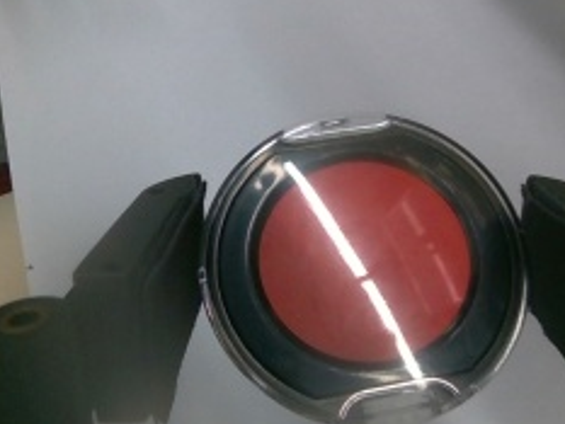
**Question:** Could you tell me the width of the round compact?
**Answer:** 2.3 inches

**Question:** Give me the range from the camera to the round compact.
**Answer:** 3.7 inches

